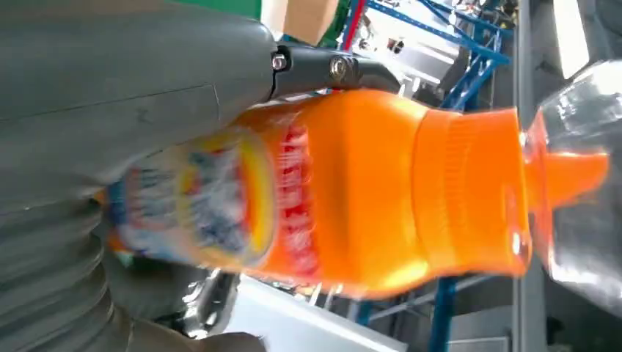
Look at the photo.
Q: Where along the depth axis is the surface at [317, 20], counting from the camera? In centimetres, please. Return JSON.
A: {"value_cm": 91.7}
